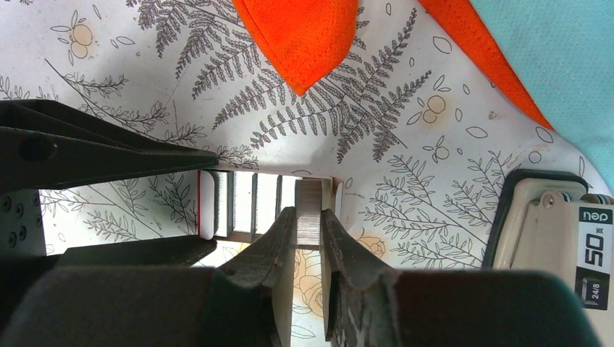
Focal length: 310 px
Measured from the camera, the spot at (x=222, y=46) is 5.9 inches away.
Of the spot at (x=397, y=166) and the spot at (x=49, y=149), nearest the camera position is the spot at (x=49, y=149).
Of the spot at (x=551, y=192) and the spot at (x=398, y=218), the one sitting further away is the spot at (x=398, y=218).
